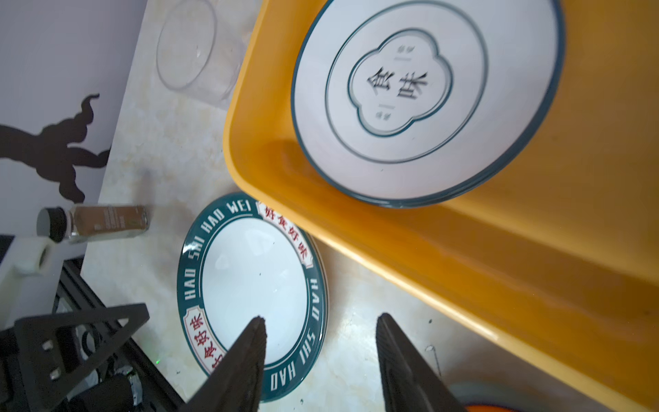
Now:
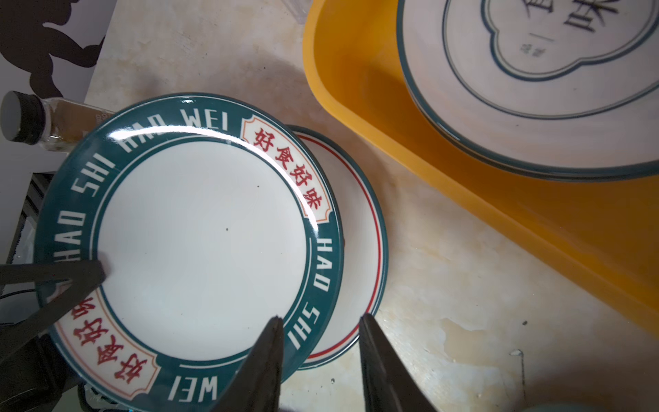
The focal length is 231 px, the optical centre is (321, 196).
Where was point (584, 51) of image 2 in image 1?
[413, 112]
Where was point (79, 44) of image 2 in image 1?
[93, 153]
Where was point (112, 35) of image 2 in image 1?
[116, 143]
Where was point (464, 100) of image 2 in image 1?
[346, 157]
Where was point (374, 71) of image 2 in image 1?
[293, 143]
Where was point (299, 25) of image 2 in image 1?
hidden
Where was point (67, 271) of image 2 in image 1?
moved
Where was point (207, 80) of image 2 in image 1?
[184, 166]
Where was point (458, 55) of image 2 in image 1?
[338, 127]
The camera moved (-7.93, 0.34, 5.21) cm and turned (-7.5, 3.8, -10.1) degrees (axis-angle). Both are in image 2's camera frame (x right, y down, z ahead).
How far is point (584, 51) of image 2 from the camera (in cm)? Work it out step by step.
Same point in image 1: (413, 112)
Lens distortion: small, but non-square pixels can throw off triangulation
Depth by eye: about 13.7 cm
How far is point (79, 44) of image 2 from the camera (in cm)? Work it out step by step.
Same point in image 1: (93, 153)
Lens distortion: small, but non-square pixels can throw off triangulation
Depth by eye: about 36.4 cm
